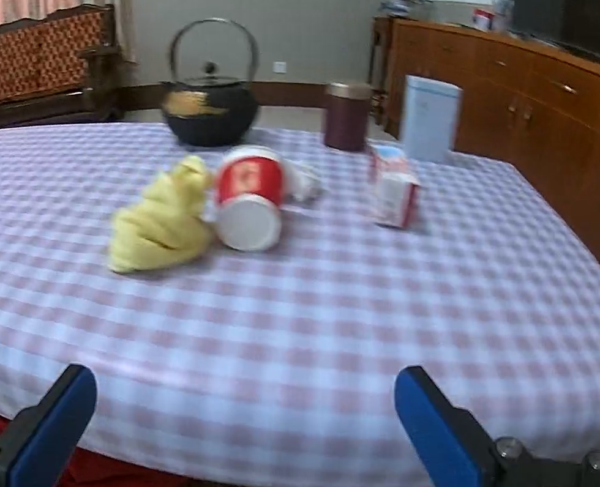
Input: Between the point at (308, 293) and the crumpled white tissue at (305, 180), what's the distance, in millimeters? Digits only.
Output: 154
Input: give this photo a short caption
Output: robot gripper facing a cluttered checked table
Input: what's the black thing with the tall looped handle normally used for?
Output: it's a kettle or teapot, normally used for heating water or brewing and pouring tea.
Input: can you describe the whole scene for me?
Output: a gripper with two blue and black fingers is facing a table covered in a checked cloth, with a few household items like a yellow cloth, a red and white cup on its side and a black teapot on it. behind the table there's a patterned wooden-framed seat on the left and a brown wooden cabinet on the right.
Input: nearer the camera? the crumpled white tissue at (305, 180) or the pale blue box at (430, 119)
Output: crumpled white tissue
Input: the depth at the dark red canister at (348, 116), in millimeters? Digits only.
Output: 529
